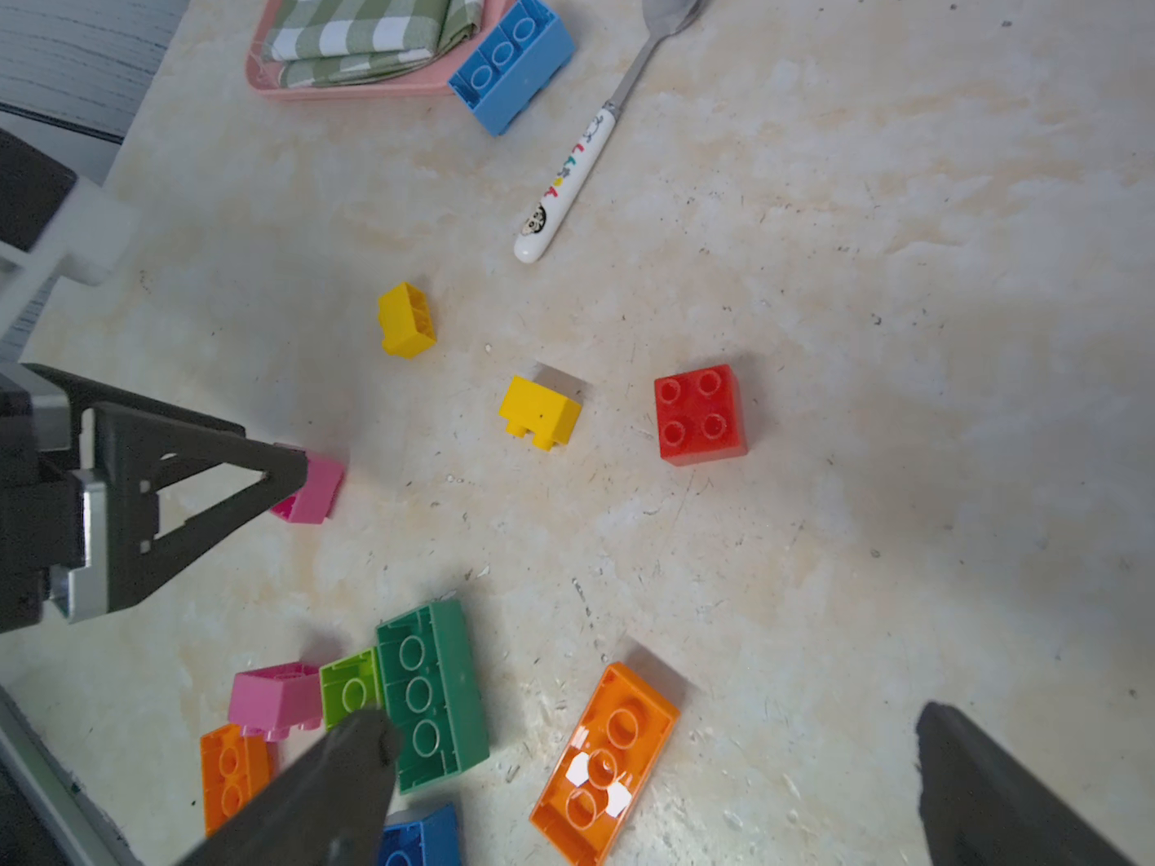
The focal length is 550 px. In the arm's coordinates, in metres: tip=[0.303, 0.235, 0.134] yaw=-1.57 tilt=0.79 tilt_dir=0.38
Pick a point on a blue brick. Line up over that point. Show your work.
Blue brick: at (523, 52)
Where the gripper would land: (773, 636)
Gap right in the image ≈ -0.110 m
Gap up in the image ≈ 0.258 m
Image right, in the arm's axes = (cos(yaw), sin(yaw)) = (cos(-1.57), sin(-1.57)) = (0.001, -1.000)
Image up, in the arm's axes = (-sin(yaw), cos(yaw)) = (1.000, 0.001)
Move = gap right × image right + gap up × image up = -0.110 × (0.001, -1.000) + 0.258 × (1.000, 0.001) = (0.258, 0.110) m
New position = tip + move = (0.303, 0.235) + (0.258, 0.110) = (0.561, 0.345) m
Length of the move = √(0.258² + 0.110²) = 0.280 m
Lined up to begin with (within 0.02 m)? 0.280 ≥ 0.02, so no
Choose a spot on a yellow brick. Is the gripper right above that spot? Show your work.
Yellow brick: at (539, 412)
Where the gripper would land: (773, 636)
Gap right in the image ≈ -0.097 m
Gap up in the image ≈ 0.084 m
Image right, in the arm's axes = (cos(yaw), sin(yaw)) = (cos(-1.57), sin(-1.57)) = (0.001, -1.000)
Image up, in the arm's axes = (-sin(yaw), cos(yaw)) = (1.000, 0.001)
Move = gap right × image right + gap up × image up = -0.097 × (0.001, -1.000) + 0.084 × (1.000, 0.001) = (0.084, 0.097) m
New position = tip + move = (0.303, 0.235) + (0.084, 0.097) = (0.387, 0.332) m
Length of the move = √(0.084² + 0.097²) = 0.128 m
Lined up (within 0.02 m)? 0.128 ≥ 0.02, so no
